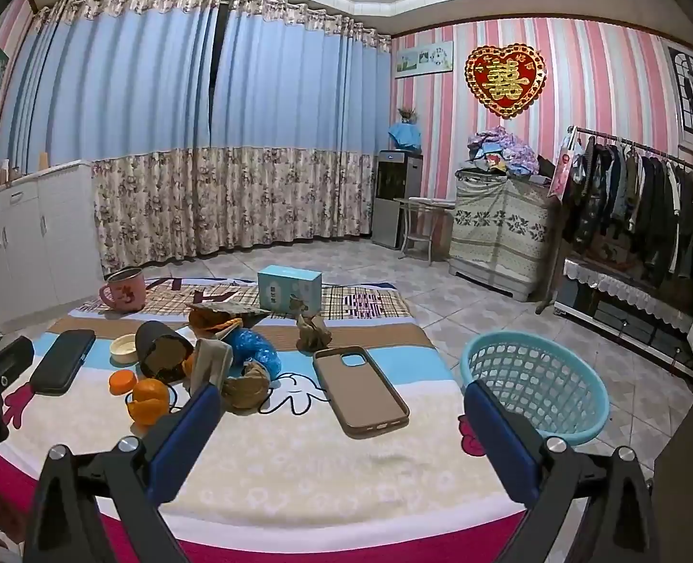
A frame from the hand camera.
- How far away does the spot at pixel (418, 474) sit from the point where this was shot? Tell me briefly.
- 8.8 inches, roughly.
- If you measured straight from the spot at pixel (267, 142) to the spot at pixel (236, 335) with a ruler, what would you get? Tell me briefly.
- Somewhere around 99.5 inches.
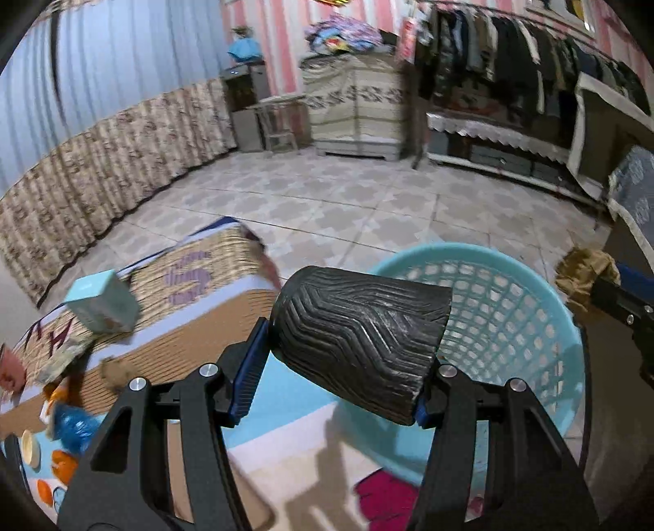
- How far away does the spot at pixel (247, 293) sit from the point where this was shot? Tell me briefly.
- 10.5 inches, roughly.
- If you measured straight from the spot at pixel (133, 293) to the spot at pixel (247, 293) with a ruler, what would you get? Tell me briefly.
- Somewhere around 7.9 inches.
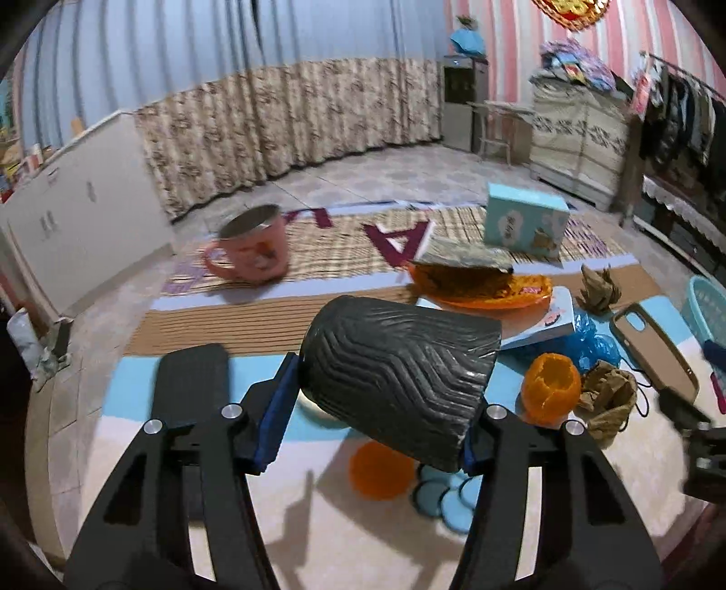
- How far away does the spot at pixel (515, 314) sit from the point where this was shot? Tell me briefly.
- 8.2 inches, roughly.
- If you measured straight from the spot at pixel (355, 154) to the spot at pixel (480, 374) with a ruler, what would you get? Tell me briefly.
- Somewhere around 108.2 inches.
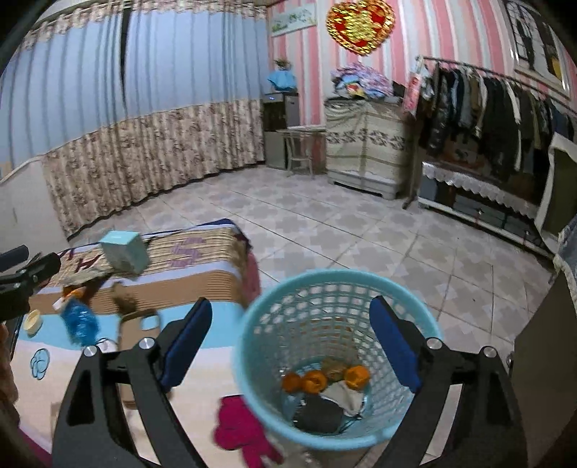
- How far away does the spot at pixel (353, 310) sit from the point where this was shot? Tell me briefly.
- 13.6 inches, roughly.
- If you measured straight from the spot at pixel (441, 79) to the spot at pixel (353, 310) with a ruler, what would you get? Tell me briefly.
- Somewhere around 71.5 inches.
